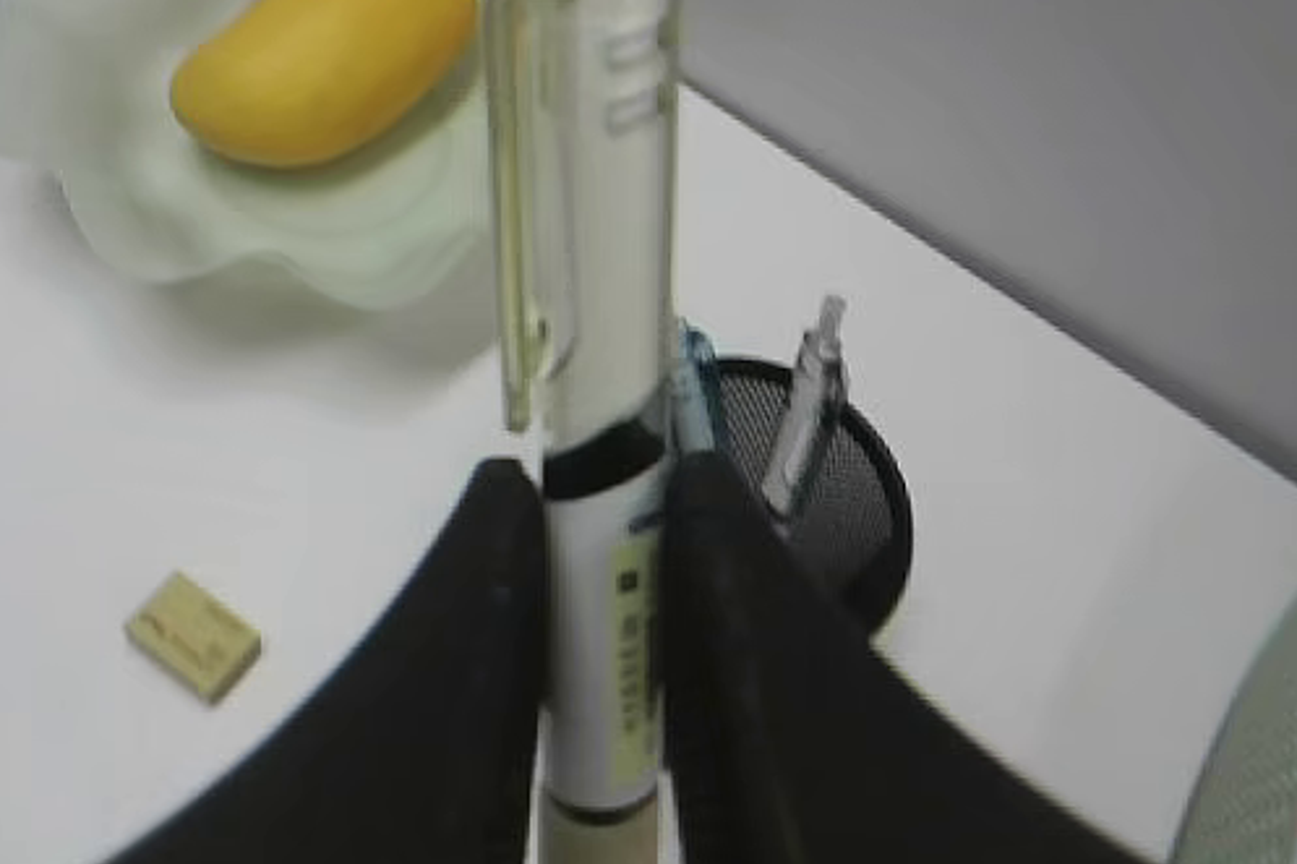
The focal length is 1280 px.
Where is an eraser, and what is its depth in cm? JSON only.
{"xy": [207, 648], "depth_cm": 35.6}
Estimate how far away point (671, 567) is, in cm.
10.4
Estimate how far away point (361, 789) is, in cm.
7.0
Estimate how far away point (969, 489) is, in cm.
43.5
